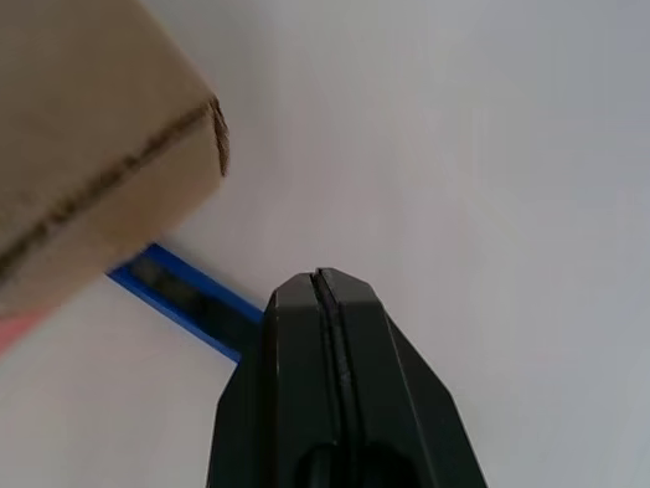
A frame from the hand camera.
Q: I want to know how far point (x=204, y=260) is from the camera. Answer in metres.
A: Looks like 0.136 m.
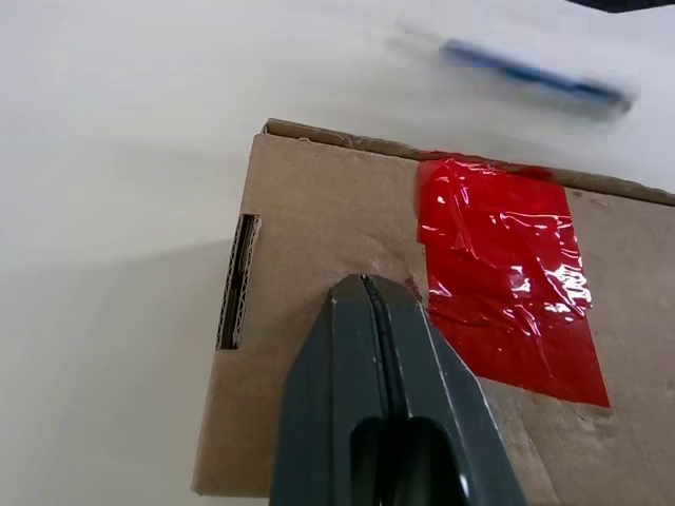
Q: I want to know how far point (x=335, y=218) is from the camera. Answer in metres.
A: Looks like 0.106 m.
